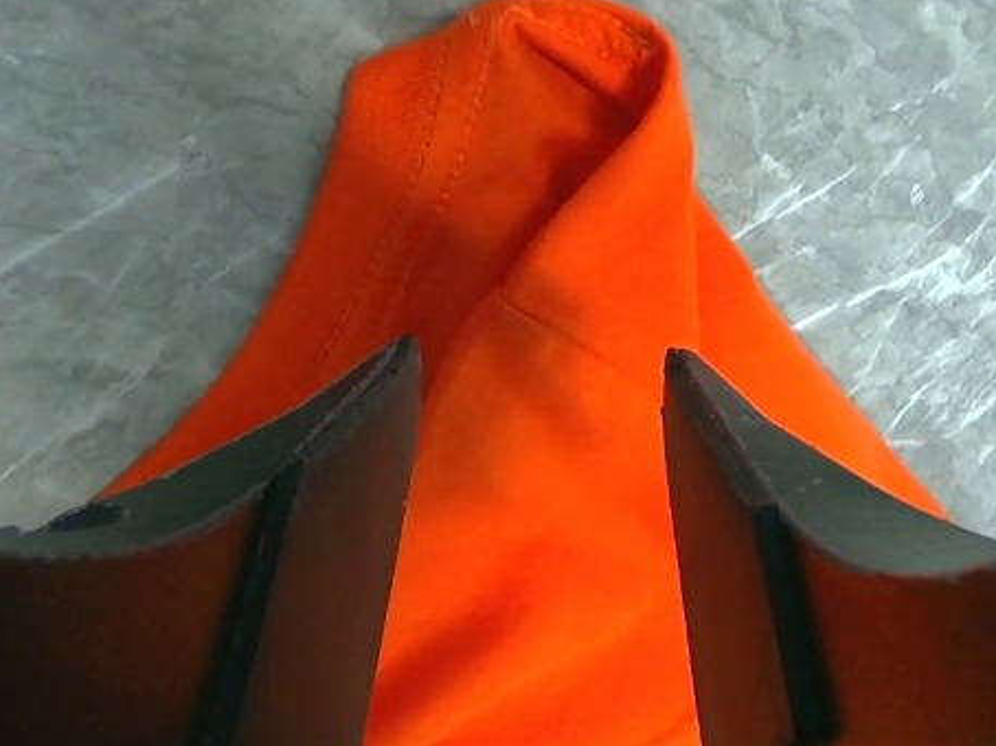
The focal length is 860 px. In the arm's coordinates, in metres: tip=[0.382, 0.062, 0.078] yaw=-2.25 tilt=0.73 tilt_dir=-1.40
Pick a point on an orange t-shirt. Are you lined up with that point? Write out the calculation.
Orange t-shirt: at (512, 213)
Where the gripper would land, going straight down: (425, 267)
Gap right in the image ≈ 0.020 m
Gap up in the image ≈ 0.010 m
Image right, in the arm's axes = (cos(yaw), sin(yaw)) = (cos(-2.25), sin(-2.25)) = (-0.628, -0.778)
Image up, in the arm's axes = (-sin(yaw), cos(yaw)) = (0.778, -0.628)
Move = gap right × image right + gap up × image up = 0.020 × (-0.628, -0.778) + 0.010 × (0.778, -0.628) = (-0.005, -0.022) m
Target = tip + move = (0.382, 0.062) + (-0.005, -0.022) = (0.377, 0.040) m
Length of the move = √((-0.005)² + (-0.022)²) = 0.023 m
Lined up (within 0.02 m)? 0.023 ≥ 0.02, so no
